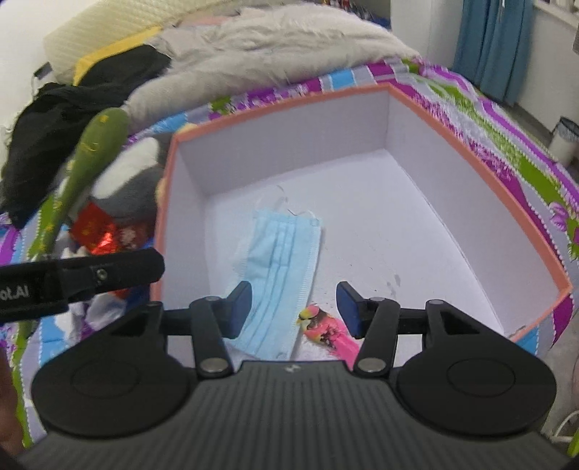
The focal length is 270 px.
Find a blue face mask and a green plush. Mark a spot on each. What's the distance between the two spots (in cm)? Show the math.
Blue face mask: pixel (280, 268), depth ≈ 30.0 cm
Green plush: pixel (91, 152), depth ≈ 30.0 cm
Offset in the image plane ≈ 32.1 cm
Depth offset = 30.0 − 30.0 = 0.0 cm
Distance = √(offset in the image plane² + depth offset²) = √(32.1² + 0.0²) = 32.1 cm
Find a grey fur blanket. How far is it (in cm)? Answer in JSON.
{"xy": [275, 51], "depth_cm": 60.0}
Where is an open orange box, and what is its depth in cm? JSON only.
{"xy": [481, 170], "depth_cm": 20.6}
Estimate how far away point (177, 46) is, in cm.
73.7
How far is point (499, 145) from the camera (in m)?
0.39
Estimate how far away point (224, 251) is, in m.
0.33
